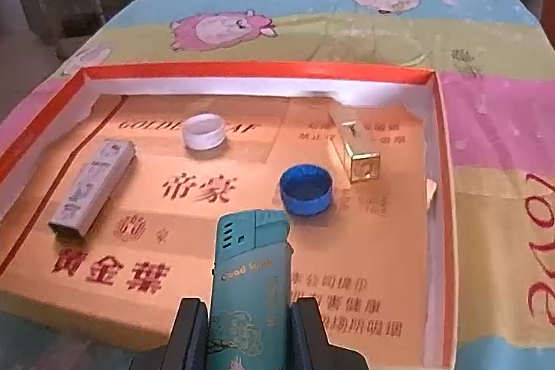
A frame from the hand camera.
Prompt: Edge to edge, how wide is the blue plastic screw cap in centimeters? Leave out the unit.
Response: 3.1

